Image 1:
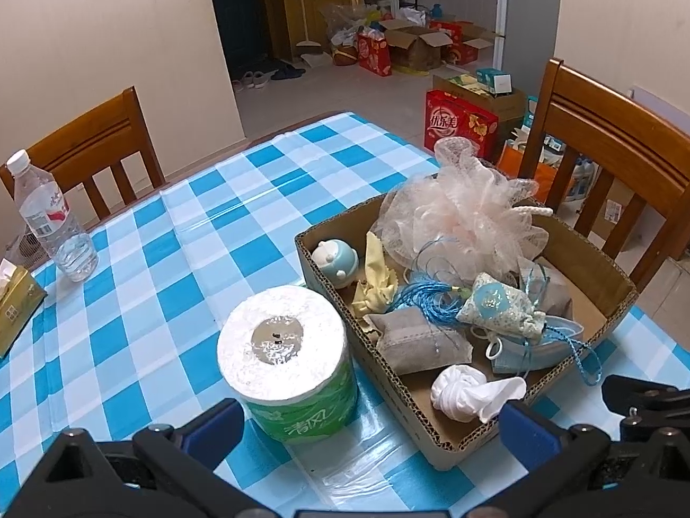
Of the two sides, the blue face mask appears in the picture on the right.
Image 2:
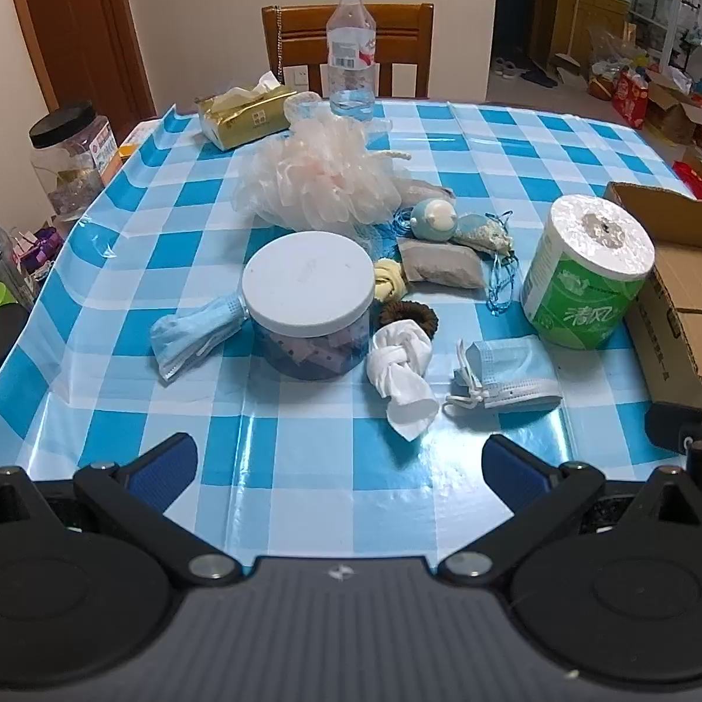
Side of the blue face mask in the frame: left.
